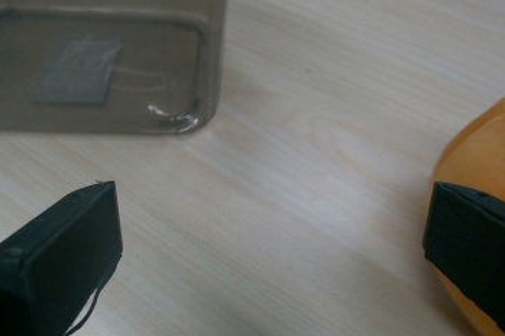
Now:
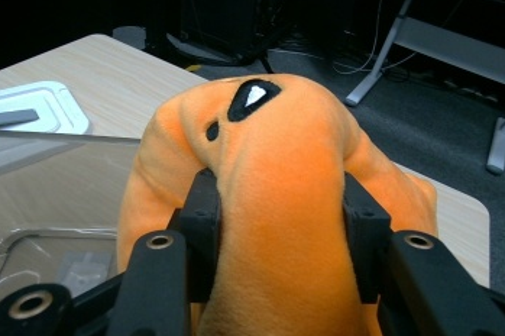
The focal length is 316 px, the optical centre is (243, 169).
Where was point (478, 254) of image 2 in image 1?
out of view
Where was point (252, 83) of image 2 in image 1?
moved
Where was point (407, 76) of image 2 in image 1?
out of view
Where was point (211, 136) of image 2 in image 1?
moved
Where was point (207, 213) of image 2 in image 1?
moved
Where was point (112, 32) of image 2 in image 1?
out of view
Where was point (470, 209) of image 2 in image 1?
out of view
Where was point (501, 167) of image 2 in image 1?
out of view
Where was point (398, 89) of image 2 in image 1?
out of view
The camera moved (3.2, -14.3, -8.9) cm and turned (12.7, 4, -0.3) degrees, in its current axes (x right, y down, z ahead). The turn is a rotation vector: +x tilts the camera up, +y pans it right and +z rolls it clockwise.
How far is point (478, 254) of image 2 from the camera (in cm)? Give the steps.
Match in image 1: out of view, so can't triangulate
Depth ≈ 40.6 cm
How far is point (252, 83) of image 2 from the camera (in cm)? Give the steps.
Match in image 1: it moved, so can't triangulate
Depth ≈ 9.4 cm
